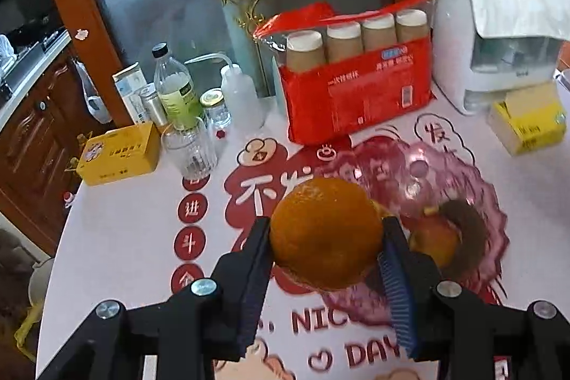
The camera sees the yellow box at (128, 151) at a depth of 56 cm.
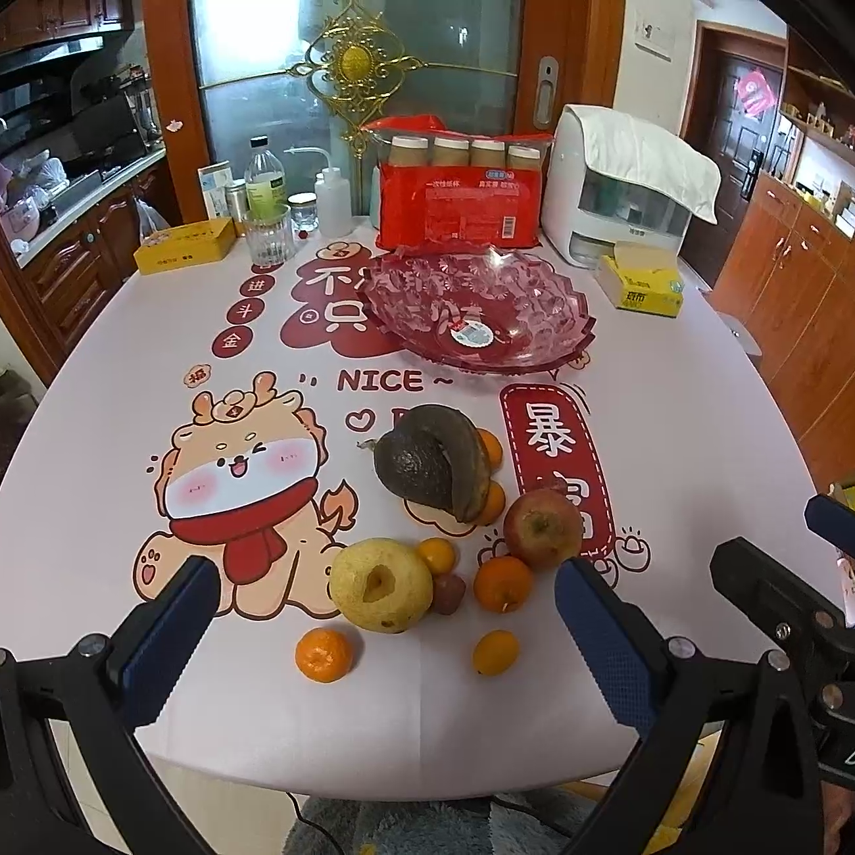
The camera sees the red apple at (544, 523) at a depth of 28 cm.
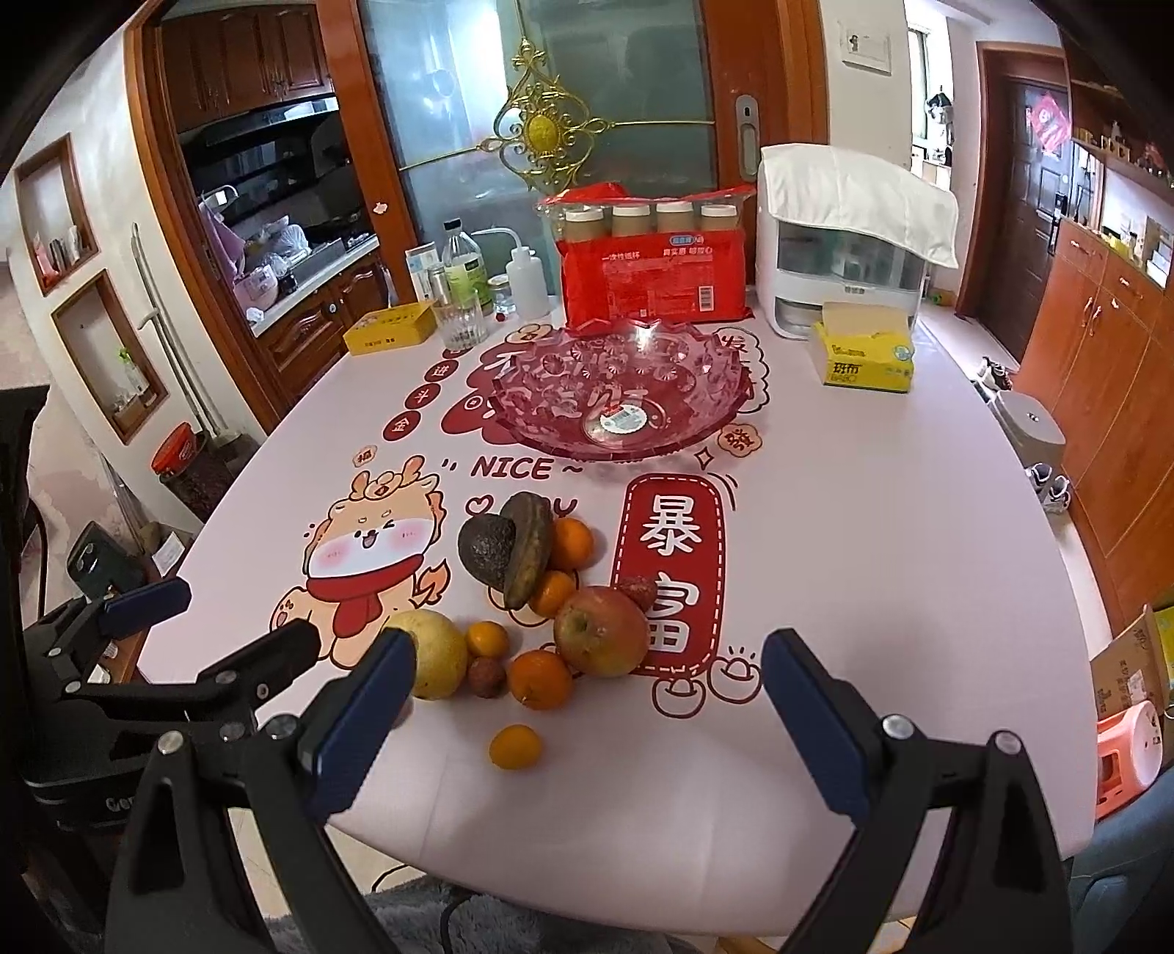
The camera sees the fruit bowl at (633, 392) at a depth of 55 cm.
